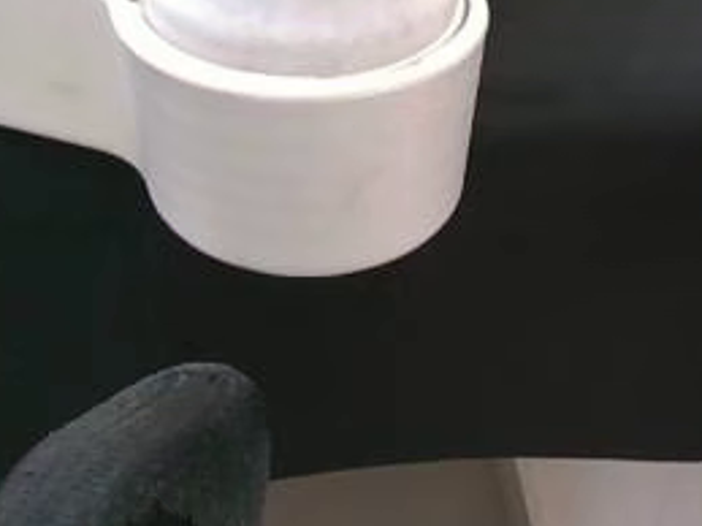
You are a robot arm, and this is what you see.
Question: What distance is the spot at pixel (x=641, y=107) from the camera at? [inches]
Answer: about 10.4 inches

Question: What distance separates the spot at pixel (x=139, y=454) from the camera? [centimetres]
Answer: about 8.0 centimetres

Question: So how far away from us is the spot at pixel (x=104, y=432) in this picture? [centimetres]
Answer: about 8.3 centimetres

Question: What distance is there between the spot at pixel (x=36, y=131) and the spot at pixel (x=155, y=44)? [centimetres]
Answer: about 5.9 centimetres

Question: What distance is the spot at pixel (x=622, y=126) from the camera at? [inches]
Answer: about 10.3 inches

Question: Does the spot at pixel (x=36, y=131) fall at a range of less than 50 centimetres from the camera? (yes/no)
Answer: yes

